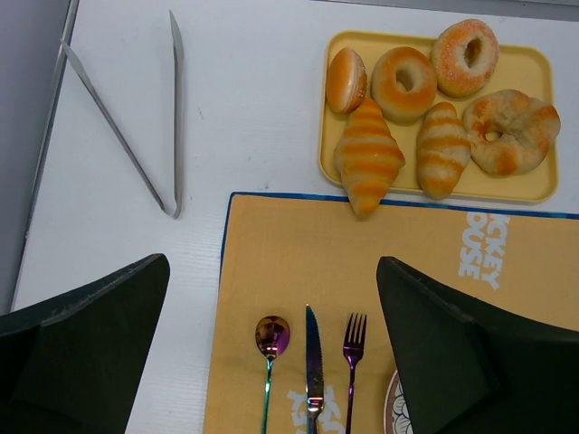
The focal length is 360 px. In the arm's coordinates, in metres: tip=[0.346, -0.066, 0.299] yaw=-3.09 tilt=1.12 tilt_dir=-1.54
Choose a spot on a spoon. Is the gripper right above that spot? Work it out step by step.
Spoon: at (272, 330)
Going straight down, the gripper lands at: (271, 292)
Gap right in the image ≈ 0.002 m
Gap up in the image ≈ -0.043 m
Image right, in the arm's axes = (cos(yaw), sin(yaw)) = (cos(-3.09), sin(-3.09)) = (-0.999, -0.052)
Image up, in the arm's axes = (-sin(yaw), cos(yaw)) = (0.052, -0.999)
Move = gap right × image right + gap up × image up = 0.002 × (-0.999, -0.052) + (-0.043) × (0.052, -0.999) = (-0.004, 0.043) m
New position = tip + move = (0.346, -0.066) + (-0.004, 0.043) = (0.342, -0.023) m
Distance to move = √((-0.004)² + 0.043²) = 0.043 m
Lined up (within 0.02 m)? 0.043 ≥ 0.02, so no
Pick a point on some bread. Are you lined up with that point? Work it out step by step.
Bread: at (346, 80)
Going straight down, the gripper lands at: (271, 292)
Gap right in the image ≈ 0.088 m
Gap up in the image ≈ 0.248 m
Image right, in the arm's axes = (cos(yaw), sin(yaw)) = (cos(-3.09), sin(-3.09)) = (-0.999, -0.052)
Image up, in the arm's axes = (-sin(yaw), cos(yaw)) = (0.052, -0.999)
Move = gap right × image right + gap up × image up = 0.088 × (-0.999, -0.052) + 0.248 × (0.052, -0.999) = (-0.075, -0.252) m
New position = tip + move = (0.346, -0.066) + (-0.075, -0.252) = (0.271, -0.318) m
Distance to move = √((-0.075)² + (-0.252)²) = 0.263 m
Lined up (within 0.02 m)? 0.263 ≥ 0.02, so no
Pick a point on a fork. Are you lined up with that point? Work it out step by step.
Fork: at (355, 338)
Going straight down, the gripper lands at: (271, 292)
Gap right in the image ≈ 0.097 m
Gap up in the image ≈ -0.053 m
Image right, in the arm's axes = (cos(yaw), sin(yaw)) = (cos(-3.09), sin(-3.09)) = (-0.999, -0.052)
Image up, in the arm's axes = (-sin(yaw), cos(yaw)) = (0.052, -0.999)
Move = gap right × image right + gap up × image up = 0.097 × (-0.999, -0.052) + (-0.053) × (0.052, -0.999) = (-0.100, 0.048) m
New position = tip + move = (0.346, -0.066) + (-0.100, 0.048) = (0.246, -0.018) m
Distance to move = √((-0.100)² + 0.048²) = 0.111 m
Lined up (within 0.02 m)? 0.111 ≥ 0.02, so no
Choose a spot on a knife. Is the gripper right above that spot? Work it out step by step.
Knife: at (314, 372)
Going straight down, the gripper lands at: (271, 292)
Gap right in the image ≈ 0.049 m
Gap up in the image ≈ -0.091 m
Image right, in the arm's axes = (cos(yaw), sin(yaw)) = (cos(-3.09), sin(-3.09)) = (-0.999, -0.052)
Image up, in the arm's axes = (-sin(yaw), cos(yaw)) = (0.052, -0.999)
Move = gap right × image right + gap up × image up = 0.049 × (-0.999, -0.052) + (-0.091) × (0.052, -0.999) = (-0.054, 0.088) m
New position = tip + move = (0.346, -0.066) + (-0.054, 0.088) = (0.292, 0.022) m
Distance to move = √((-0.054)² + 0.088²) = 0.103 m
Lined up (within 0.02 m)? 0.103 ≥ 0.02, so no
